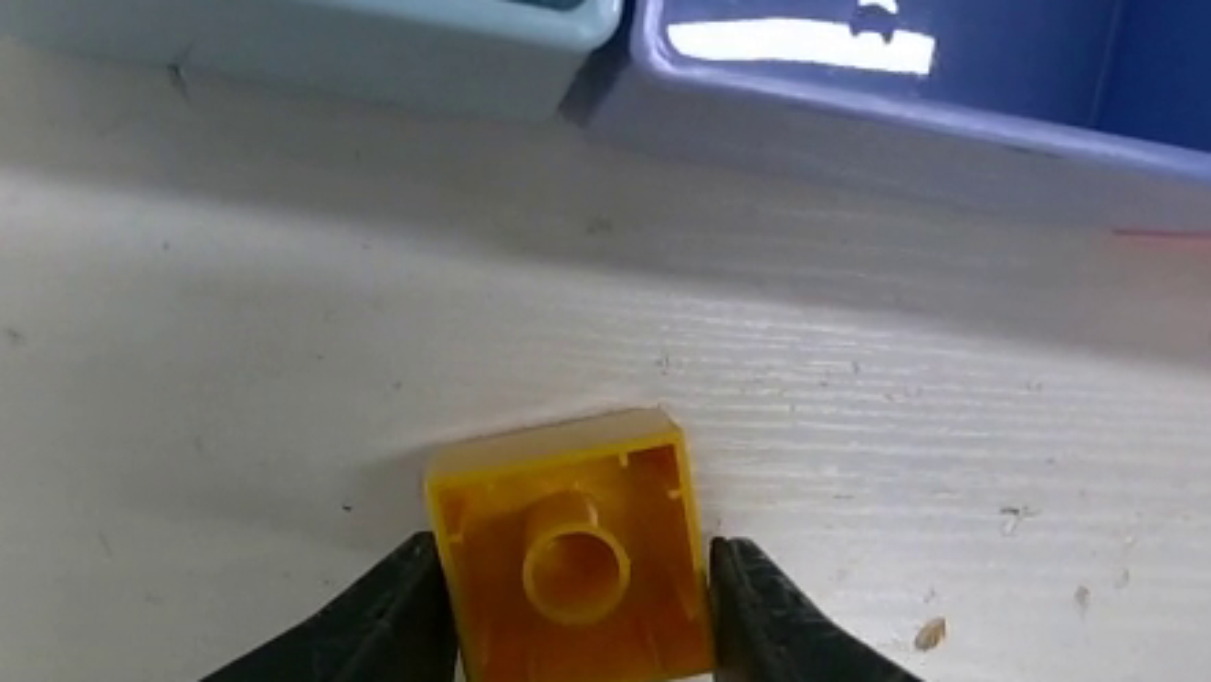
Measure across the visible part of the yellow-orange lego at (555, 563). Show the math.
Real size ≈ 3.1 cm
Opposite edges: (451, 586), (698, 533)
Size in pixels = √((698 − 451)² + (586 − 533)²) = 253 px
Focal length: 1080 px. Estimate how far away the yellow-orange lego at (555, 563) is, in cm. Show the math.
Depth = focal length × real size / size in pixels = 1080 × 3.1 / 253 = 13.2 cm
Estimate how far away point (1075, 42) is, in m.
0.143
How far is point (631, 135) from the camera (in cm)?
12.3
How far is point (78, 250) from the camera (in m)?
0.139
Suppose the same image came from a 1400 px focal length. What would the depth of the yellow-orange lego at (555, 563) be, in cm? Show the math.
Depth = focal length × real size / size in pixels = 1400 × 3.1 / 253 = 17.2 cm
